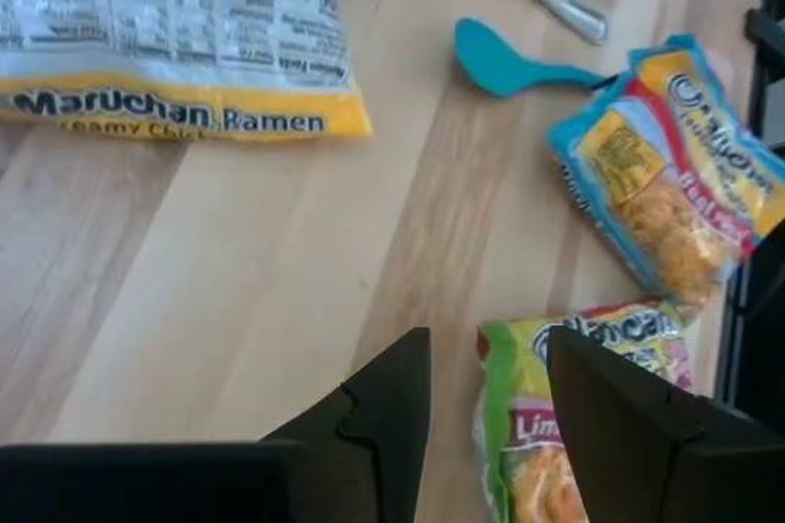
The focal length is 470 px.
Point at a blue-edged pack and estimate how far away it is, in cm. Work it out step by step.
Location: (669, 173)
Opposite edges: (609, 87), (742, 260)
Apparent size = √((742 − 609)² + (260 − 87)²) = 218 px
Real size ≈ 11.9 cm
Depth = focal length × real size / apparent size = 470 × 11.9 / 218 = 25.7 cm
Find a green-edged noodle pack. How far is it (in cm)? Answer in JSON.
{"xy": [525, 423], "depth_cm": 18.6}
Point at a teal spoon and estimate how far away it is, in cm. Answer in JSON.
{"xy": [508, 71], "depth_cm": 24.7}
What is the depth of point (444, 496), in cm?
20.7
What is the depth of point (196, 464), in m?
0.035
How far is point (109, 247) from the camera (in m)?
0.162
